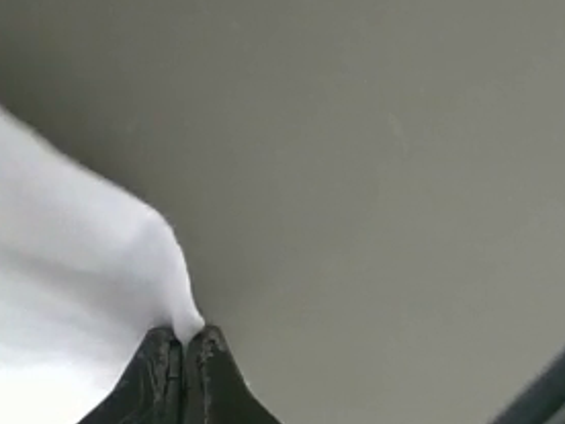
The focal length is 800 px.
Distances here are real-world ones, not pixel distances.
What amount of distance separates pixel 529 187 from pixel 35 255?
8.8cm

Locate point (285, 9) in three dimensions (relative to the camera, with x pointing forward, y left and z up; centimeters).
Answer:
(11.8, 0.0, 2.9)

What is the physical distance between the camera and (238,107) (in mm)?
127

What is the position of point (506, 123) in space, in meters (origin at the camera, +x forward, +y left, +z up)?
(0.140, -0.037, 0.015)

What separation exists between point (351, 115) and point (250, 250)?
0.031 metres

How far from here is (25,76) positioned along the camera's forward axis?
4.54 inches

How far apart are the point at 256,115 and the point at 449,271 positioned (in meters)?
0.055

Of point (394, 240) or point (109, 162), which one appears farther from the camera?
point (394, 240)

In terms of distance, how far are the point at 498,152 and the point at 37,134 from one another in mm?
78

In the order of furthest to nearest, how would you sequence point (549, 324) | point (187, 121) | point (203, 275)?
1. point (549, 324)
2. point (203, 275)
3. point (187, 121)

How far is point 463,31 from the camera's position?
0.418ft

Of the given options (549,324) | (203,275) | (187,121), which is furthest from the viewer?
(549,324)

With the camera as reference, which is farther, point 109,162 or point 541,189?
point 541,189

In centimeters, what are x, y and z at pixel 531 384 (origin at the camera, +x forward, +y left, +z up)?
(19.2, -5.7, -4.0)

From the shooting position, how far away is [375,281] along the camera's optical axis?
6.21 inches

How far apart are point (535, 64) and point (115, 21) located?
0.220 feet

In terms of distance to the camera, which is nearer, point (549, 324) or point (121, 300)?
point (121, 300)

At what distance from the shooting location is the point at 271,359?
0.165 m

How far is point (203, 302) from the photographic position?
0.151m

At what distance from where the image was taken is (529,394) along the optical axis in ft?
0.659

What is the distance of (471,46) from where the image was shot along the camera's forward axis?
129mm

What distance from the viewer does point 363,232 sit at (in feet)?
0.488
